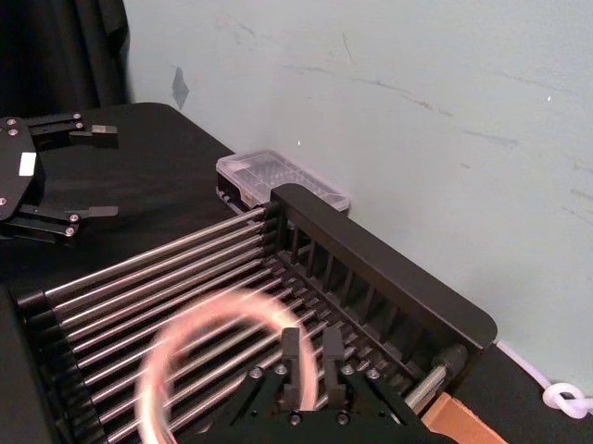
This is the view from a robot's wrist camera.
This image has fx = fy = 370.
distance camera to the point at (501, 385) ... 29.4 centimetres
sensor-to-point at (434, 152) distance ... 31.4 centimetres
the point at (17, 129) depth (from camera) ... 26.1 centimetres
Euclidean the point at (17, 129)–the point at (434, 152) ... 32.4 centimetres
camera range to the point at (313, 320) ... 32.2 centimetres
